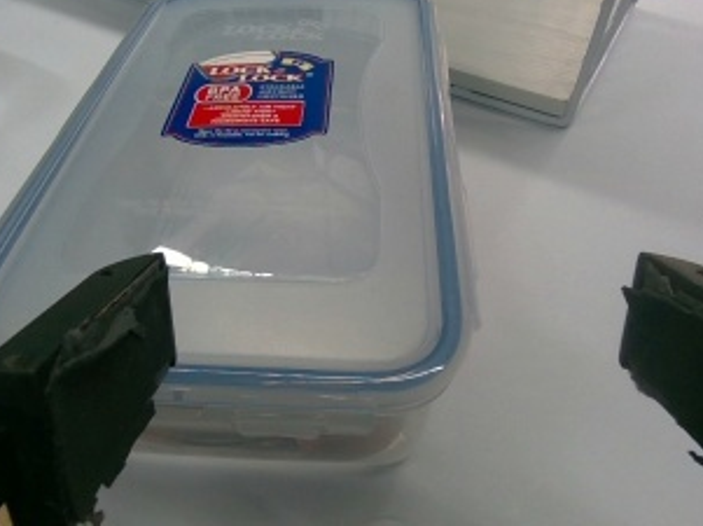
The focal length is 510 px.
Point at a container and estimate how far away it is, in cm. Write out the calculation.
Location: (251, 157)
Edge pixels: (11, 207), (464, 227)
Span in pixels = √((464 − 11)² + (227 − 207)²) = 453 px
Real span ≈ 12.5 cm
Distance = focal length × real span ÷ span in pixels = 510 × 12.5 ÷ 453 = 14.1 cm
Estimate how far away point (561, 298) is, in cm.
19.8
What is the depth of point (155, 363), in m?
0.082
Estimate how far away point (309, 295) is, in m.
0.119
